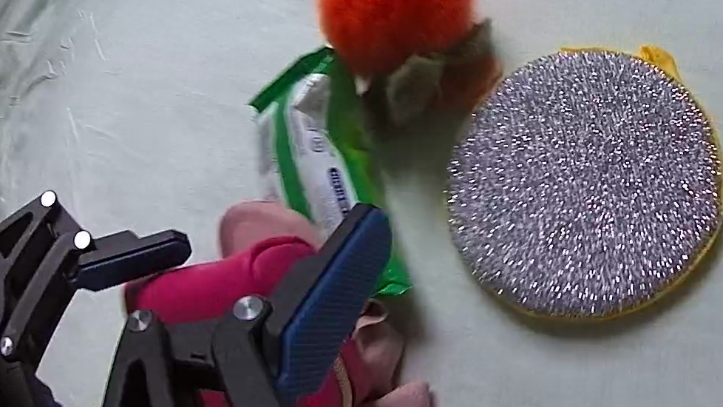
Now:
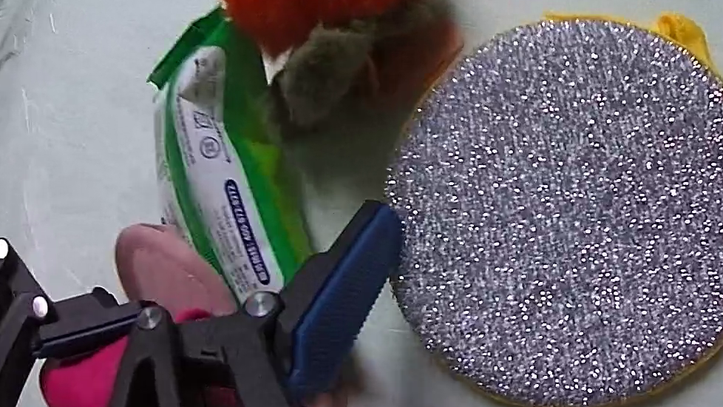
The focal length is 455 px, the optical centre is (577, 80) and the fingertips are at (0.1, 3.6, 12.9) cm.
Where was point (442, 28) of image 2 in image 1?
[488, 59]
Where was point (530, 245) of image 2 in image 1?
[553, 197]
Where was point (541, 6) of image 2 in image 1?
[557, 41]
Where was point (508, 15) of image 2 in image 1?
[533, 48]
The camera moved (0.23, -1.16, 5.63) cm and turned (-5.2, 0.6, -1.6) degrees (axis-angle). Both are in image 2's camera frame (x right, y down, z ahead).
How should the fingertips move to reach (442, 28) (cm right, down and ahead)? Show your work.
Match in image 1: (488, 59)
Lens distortion: too large to triangulate
Depth by eye: about 13.6 cm
Right of the camera: about -4.2 cm
Down from the camera: about -1.6 cm
Offset = (right, down, depth) - fingertips = (-4.2, -1.6, 13.6) - (0.1, 3.6, 12.9) = (-4.3, -5.2, 0.7) cm
Between the fingers? no
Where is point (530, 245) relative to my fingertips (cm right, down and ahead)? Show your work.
Match in image 1: (553, 197)
Lens distortion: small
With the camera's turn undone = (553, 197) rotated by (5.2, -0.6, 1.6) degrees = (546, 153)
Parallax in y = 153 - 245 = -92 px
Pixels from centre = 153 - 80 = 73 px
Depth = (focal length * move down - pixels from centre * move ahead) / parallax = (455 * (-1.16) - 73 * 5.63) / (-92) = (-527.8 - 410.99) / (-92) = -938.79 / (-92) = 10.2 cm
Right of the camera: about -1.1 cm
Down from the camera: about 3.9 cm
Offset = (right, down, depth) - fingertips = (-1.1, 3.9, 10.2) - (0.1, 3.6, 12.9) = (-1.2, 0.3, -2.7) cm
Between the fingers? maybe
